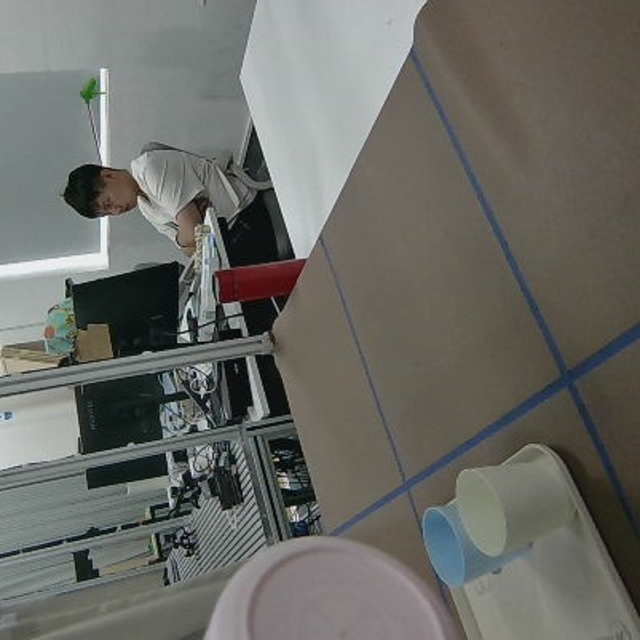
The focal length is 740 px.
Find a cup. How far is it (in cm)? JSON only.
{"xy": [514, 503], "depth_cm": 62.9}
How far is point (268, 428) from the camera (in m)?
2.02
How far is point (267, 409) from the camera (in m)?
2.05
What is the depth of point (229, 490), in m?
2.12
